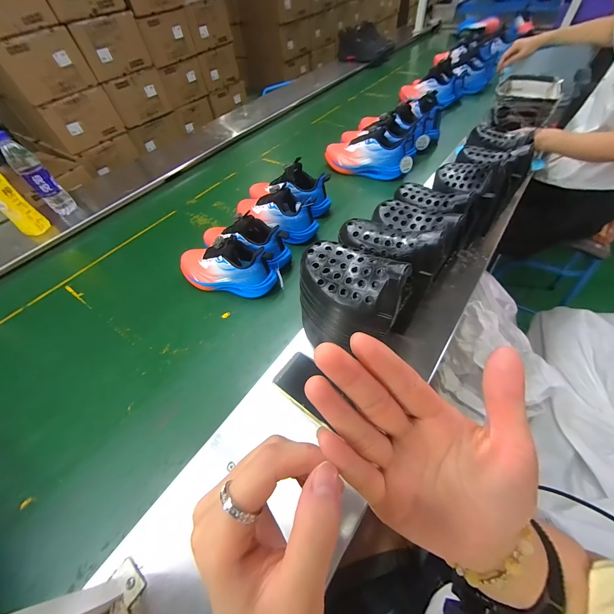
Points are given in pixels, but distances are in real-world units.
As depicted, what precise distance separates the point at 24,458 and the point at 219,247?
1.567 feet

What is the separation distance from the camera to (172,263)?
784 millimetres

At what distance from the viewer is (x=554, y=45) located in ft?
3.19

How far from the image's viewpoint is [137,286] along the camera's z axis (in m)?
0.72

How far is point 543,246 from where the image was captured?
0.98 metres

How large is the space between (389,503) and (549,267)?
127.3 centimetres

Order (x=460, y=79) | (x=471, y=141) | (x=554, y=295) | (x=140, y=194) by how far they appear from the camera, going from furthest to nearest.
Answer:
(x=554, y=295) > (x=460, y=79) > (x=140, y=194) > (x=471, y=141)

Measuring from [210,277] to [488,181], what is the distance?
59.5 centimetres

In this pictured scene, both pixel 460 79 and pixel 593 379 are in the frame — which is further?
pixel 460 79

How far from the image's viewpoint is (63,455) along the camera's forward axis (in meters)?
0.44

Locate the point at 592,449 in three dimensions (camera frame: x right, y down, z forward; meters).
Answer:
(0.757, 0.378, 0.704)

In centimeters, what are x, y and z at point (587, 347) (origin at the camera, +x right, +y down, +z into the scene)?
(86.6, 12.5, 82.1)

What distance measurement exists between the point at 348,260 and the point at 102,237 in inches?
41.24

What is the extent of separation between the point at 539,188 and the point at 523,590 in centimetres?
112.1

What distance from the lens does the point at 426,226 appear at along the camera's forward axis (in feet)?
1.45

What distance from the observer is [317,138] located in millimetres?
1154

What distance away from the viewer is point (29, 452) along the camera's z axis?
42.7 centimetres

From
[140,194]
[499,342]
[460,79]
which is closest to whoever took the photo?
[499,342]

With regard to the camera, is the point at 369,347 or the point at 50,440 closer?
the point at 369,347

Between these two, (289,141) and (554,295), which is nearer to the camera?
(289,141)

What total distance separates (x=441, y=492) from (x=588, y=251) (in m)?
1.20

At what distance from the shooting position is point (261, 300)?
0.62 m

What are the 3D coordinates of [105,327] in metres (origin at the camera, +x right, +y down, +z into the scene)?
(-0.449, 0.046, 0.593)
